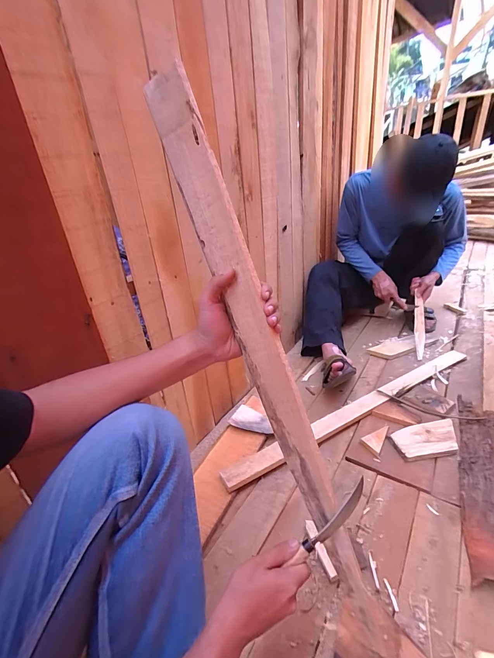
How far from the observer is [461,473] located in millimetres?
694

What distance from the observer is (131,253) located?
0.596 m

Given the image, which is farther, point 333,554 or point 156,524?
point 333,554

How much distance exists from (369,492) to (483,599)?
0.236 metres

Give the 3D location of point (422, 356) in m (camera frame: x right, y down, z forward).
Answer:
(0.648, 0.102, 1.128)

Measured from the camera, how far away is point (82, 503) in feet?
1.125

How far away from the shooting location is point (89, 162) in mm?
495

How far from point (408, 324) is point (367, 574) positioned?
106.4cm

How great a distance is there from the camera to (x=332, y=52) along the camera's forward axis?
116.5 cm

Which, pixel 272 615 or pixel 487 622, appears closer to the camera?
pixel 272 615

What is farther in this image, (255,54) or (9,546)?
(255,54)

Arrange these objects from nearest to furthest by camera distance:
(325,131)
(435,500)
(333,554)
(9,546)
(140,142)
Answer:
1. (9,546)
2. (333,554)
3. (140,142)
4. (435,500)
5. (325,131)

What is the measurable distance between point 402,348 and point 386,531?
0.718m

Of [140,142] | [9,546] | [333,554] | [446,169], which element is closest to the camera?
[9,546]

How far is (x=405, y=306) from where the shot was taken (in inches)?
48.54

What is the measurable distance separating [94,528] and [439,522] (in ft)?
2.164

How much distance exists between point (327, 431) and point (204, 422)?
0.346m

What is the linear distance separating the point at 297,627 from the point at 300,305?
3.153 feet

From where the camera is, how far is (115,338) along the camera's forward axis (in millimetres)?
593

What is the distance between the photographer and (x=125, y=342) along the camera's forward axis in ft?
1.996

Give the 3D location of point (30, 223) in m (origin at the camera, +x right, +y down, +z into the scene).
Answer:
(-0.311, -0.152, 0.440)

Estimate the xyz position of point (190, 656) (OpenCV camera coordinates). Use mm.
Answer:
(-59, 345, 322)

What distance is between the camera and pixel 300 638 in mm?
501
